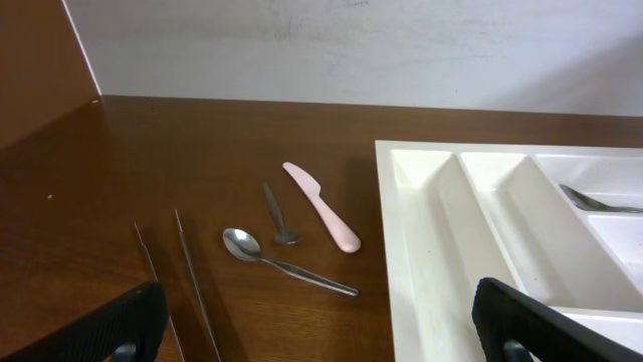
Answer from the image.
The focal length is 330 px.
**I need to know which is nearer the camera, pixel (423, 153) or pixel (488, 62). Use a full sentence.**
In this photo, of pixel (423, 153) and pixel (488, 62), the one closer to the camera is pixel (423, 153).

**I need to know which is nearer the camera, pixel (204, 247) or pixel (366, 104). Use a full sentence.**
In this photo, of pixel (204, 247) and pixel (366, 104), the one closer to the camera is pixel (204, 247).

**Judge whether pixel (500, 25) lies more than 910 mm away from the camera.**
no

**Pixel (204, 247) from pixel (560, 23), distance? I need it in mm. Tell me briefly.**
The Euclidean distance from pixel (204, 247) to pixel (560, 23) measures 593 mm.

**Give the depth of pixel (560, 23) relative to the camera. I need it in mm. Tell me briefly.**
The z-distance from the camera to pixel (560, 23) is 491 mm.

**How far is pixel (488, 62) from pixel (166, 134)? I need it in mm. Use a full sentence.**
A string stretched from pixel (488, 62) to pixel (166, 134) would measure 542 mm.

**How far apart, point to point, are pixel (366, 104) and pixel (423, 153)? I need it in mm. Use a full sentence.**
A string stretched from pixel (366, 104) to pixel (423, 153) would measure 261 mm.

